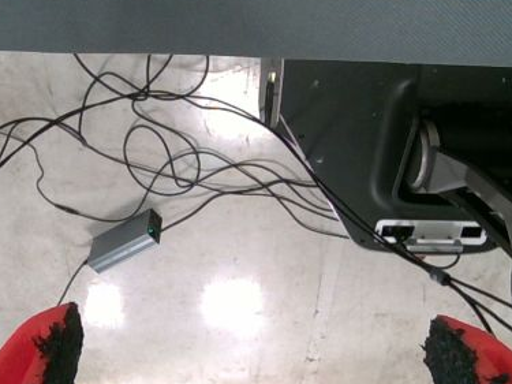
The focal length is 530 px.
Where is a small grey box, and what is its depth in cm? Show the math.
Pixel: (134, 235)
Edges: (88, 259), (161, 222)
Span in the image = sqrt((161 - 88)^2 + (259 - 222)^2) = 82 px
Physical span: about 21.6 cm
Distance = focal length * physical span / span in the image = 530 * 21.6 / 82 = 139.6 cm
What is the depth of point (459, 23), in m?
0.189
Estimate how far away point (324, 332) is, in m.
1.730
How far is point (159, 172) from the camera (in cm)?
133.3
